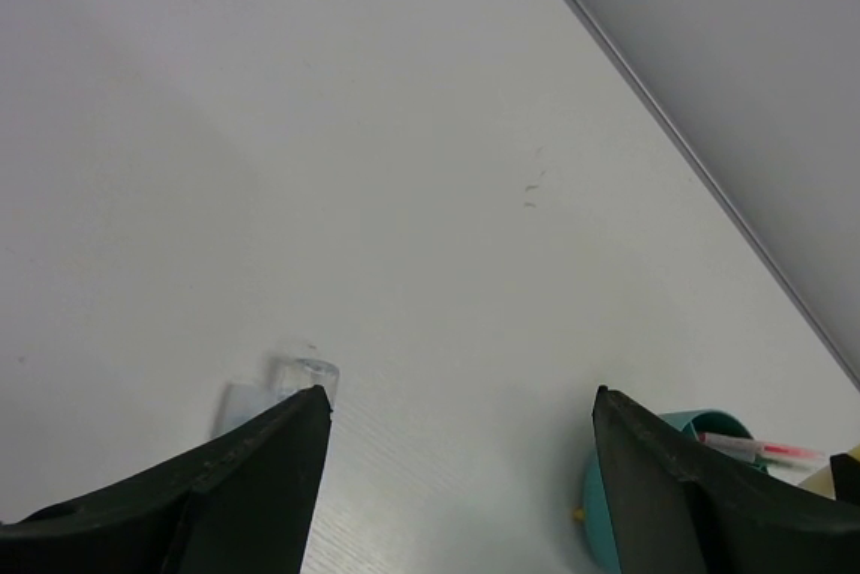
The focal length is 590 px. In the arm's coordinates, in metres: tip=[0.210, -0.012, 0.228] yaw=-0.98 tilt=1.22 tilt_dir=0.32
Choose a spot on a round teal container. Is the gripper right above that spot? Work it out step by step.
Round teal container: pixel (692, 419)
Going straight down, the gripper lands at: (222, 449)
Error right in the picture ≈ 0.329 m
Error up in the picture ≈ 0.029 m
Picture right, in the arm's axes = (cos(yaw), sin(yaw)) = (cos(-0.98), sin(-0.98)) = (0.557, -0.830)
Picture up, in the arm's axes = (-sin(yaw), cos(yaw)) = (0.830, 0.557)
Move = error right · picture right + error up · picture up = 0.329 · (0.557, -0.830) + 0.029 · (0.830, 0.557) = (0.207, -0.257) m
Goal = tip + move = (0.210, -0.012) + (0.207, -0.257) = (0.417, -0.269) m
Length of the move = √(0.207² + (-0.257)²) = 0.330 m
Lined up (within 0.02 m)? 0.330 ≥ 0.02, so no
